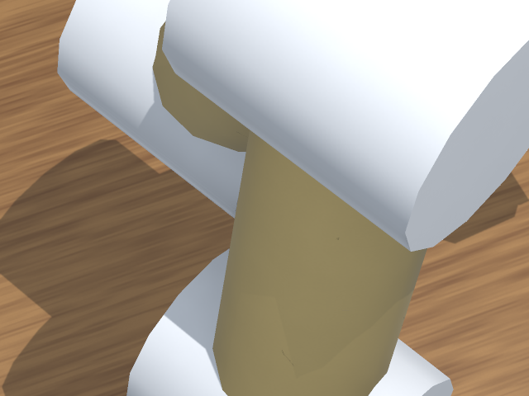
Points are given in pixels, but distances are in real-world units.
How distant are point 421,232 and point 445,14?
0.067m

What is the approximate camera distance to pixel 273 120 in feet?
1.731

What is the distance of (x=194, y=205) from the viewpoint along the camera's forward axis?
3.167 feet

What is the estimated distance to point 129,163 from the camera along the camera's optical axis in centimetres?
97.8

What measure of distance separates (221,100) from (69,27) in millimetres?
168

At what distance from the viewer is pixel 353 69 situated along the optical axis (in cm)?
50.2

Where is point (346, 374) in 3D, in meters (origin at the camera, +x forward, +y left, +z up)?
(0.640, -0.029, -0.062)

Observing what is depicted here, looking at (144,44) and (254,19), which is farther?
(144,44)

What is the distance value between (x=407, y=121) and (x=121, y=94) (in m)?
0.218

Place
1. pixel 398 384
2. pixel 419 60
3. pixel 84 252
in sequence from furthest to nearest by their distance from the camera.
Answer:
pixel 84 252
pixel 398 384
pixel 419 60

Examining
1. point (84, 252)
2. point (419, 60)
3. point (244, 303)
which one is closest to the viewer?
point (419, 60)

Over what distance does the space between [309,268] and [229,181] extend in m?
0.099

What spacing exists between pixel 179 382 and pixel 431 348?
0.266m

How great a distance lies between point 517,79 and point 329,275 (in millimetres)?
107

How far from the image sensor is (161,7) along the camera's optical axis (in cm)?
68.1

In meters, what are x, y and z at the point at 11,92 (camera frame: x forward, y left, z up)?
(0.999, 0.137, 0.057)

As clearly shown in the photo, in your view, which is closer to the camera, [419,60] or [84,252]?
[419,60]

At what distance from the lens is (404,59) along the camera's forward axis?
1.633 ft

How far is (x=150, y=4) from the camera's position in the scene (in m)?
0.683

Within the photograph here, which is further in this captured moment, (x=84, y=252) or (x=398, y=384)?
(x=84, y=252)

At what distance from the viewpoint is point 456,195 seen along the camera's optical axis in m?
0.536

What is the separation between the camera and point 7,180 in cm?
97.3

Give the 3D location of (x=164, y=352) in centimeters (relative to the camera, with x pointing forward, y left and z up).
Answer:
(68.6, 3.7, -5.8)
